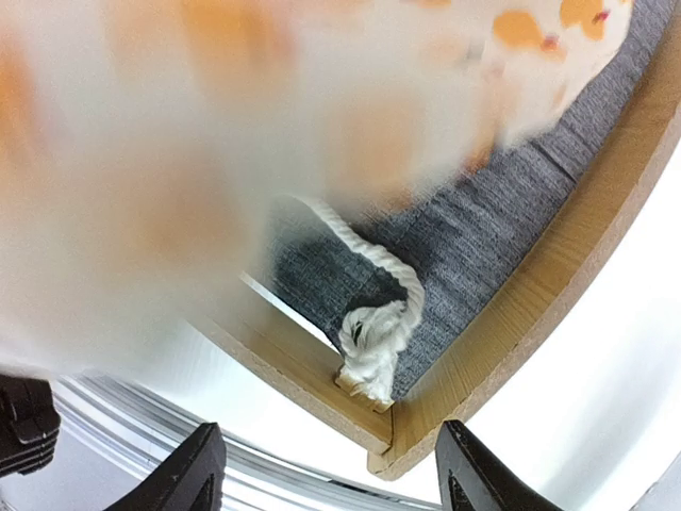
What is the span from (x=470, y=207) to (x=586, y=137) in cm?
6.9

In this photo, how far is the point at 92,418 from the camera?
292mm

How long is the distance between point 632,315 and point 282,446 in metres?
0.309

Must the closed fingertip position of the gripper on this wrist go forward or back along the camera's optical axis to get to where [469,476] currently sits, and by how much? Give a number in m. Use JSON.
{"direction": "back", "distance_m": 0.023}

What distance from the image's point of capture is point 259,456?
284 millimetres

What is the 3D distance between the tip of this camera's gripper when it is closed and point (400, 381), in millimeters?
81

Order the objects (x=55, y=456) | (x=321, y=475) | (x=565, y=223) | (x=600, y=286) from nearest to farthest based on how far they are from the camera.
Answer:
1. (x=565, y=223)
2. (x=600, y=286)
3. (x=321, y=475)
4. (x=55, y=456)

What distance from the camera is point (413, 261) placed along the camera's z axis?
0.156 m

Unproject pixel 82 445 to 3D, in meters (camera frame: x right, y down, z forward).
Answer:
(-0.279, 0.211, 0.304)

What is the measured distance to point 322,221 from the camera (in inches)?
6.40

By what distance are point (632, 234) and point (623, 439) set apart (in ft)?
0.665

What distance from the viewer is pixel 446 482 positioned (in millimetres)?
85

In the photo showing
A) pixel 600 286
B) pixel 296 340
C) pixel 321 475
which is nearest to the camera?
pixel 296 340

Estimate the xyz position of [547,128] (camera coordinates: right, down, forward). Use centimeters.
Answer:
(9.5, -5.7, 13.7)

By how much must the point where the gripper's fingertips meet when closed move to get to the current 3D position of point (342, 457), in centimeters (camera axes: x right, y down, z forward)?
(0.8, 11.6, 18.2)

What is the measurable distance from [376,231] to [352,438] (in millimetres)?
95

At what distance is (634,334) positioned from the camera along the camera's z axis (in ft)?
0.735

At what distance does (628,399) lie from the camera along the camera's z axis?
0.772 feet

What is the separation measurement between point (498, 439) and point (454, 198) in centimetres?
22.3

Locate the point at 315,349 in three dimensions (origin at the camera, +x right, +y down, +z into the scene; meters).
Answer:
(-0.008, 0.046, 0.175)

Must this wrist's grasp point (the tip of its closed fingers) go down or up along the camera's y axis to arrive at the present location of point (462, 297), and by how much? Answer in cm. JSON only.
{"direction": "up", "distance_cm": 3.4}

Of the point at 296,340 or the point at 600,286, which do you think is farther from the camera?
the point at 600,286

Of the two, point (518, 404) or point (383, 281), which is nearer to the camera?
point (383, 281)

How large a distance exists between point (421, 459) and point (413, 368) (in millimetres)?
43

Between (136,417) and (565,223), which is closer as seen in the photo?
(565,223)

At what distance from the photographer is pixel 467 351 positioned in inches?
5.90

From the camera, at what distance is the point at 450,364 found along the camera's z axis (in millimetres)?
154
